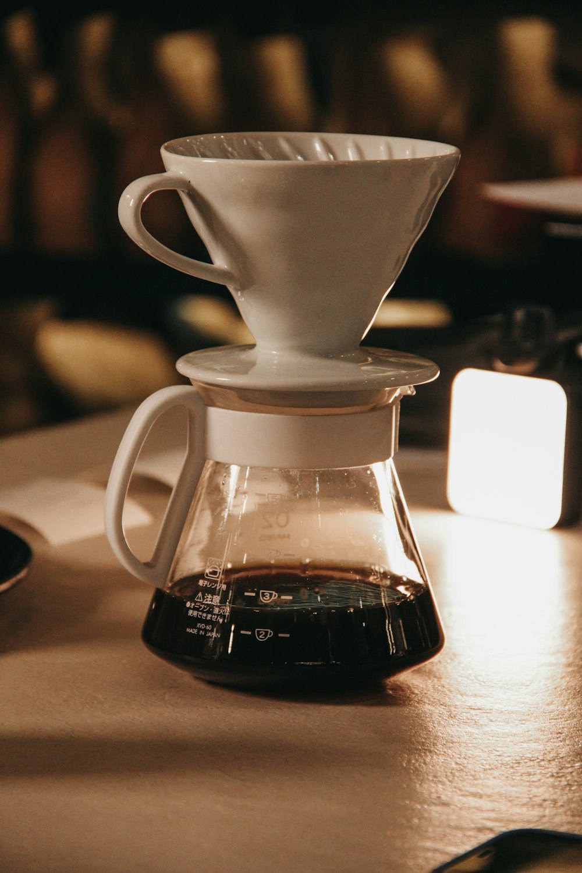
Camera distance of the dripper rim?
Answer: Looks like 66.8 cm.
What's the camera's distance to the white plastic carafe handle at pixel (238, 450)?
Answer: The camera is 64.0 cm from the white plastic carafe handle at pixel (238, 450).
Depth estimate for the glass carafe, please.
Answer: Maybe 64.8 cm.
